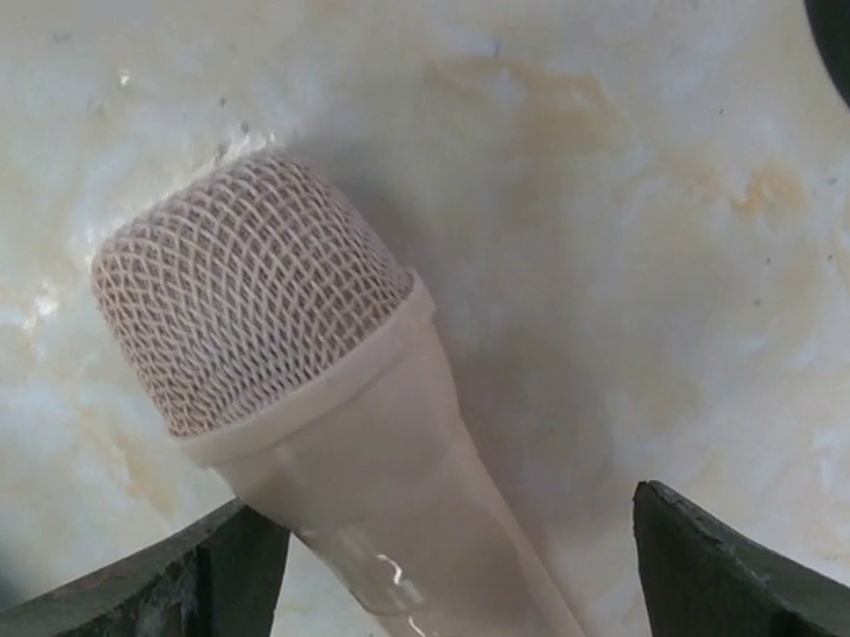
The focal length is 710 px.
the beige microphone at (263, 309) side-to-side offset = 28 mm to the left.
